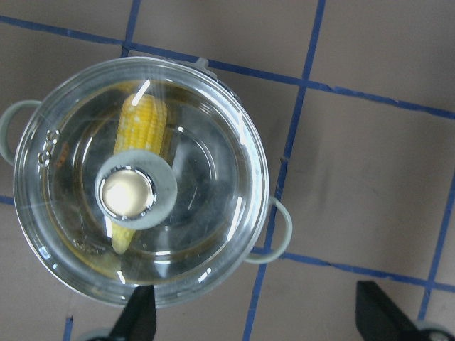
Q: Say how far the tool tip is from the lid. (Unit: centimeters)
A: 13.7 cm
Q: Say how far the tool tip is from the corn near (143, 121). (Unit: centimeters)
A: 24.2 cm
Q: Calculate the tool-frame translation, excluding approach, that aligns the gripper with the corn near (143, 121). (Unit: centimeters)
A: 10.4 cm to the left and 9.3 cm up
